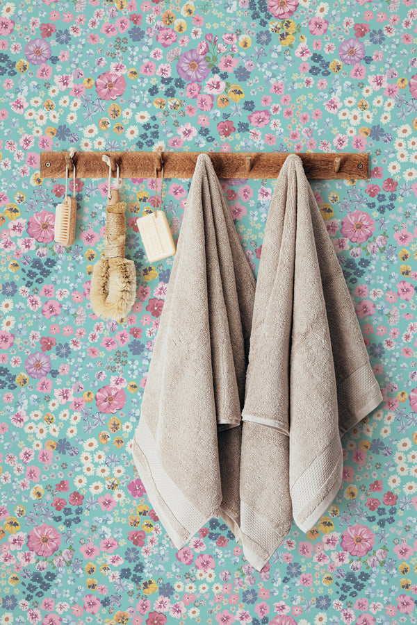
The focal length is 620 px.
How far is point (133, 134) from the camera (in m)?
1.246
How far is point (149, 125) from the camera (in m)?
1.244
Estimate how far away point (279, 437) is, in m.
1.119
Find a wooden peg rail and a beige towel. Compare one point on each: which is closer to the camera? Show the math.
Wooden peg rail: pixel (187, 163), depth ~ 122.1 cm
Beige towel: pixel (298, 374), depth ~ 109.8 cm
Depths: 109.8 < 122.1
Closer to the camera: beige towel
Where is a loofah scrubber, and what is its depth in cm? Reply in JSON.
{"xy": [113, 267], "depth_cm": 119.1}
